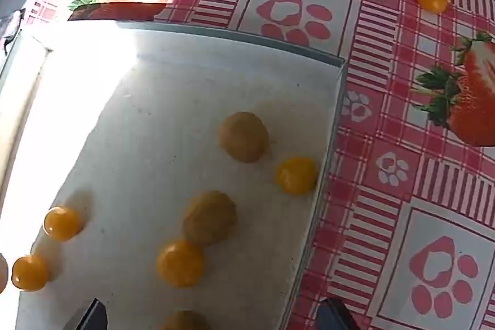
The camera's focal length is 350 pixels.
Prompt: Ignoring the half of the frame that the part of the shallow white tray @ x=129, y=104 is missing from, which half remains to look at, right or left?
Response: Left

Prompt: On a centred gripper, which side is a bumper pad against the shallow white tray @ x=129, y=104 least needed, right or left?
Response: Right

